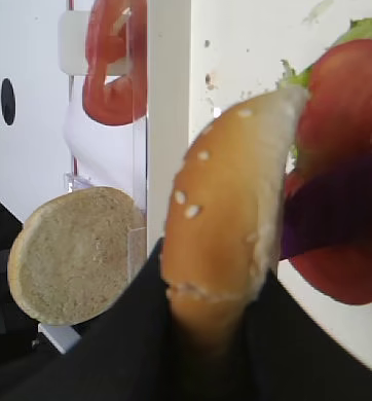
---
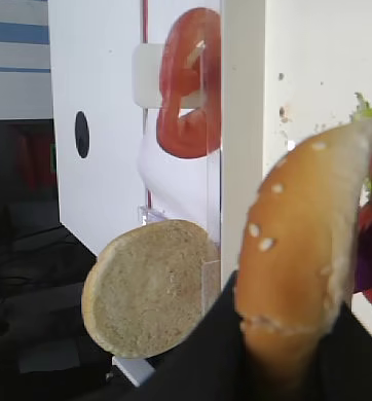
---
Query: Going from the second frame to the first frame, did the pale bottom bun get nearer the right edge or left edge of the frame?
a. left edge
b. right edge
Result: a
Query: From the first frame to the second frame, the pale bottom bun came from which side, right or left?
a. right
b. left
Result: b
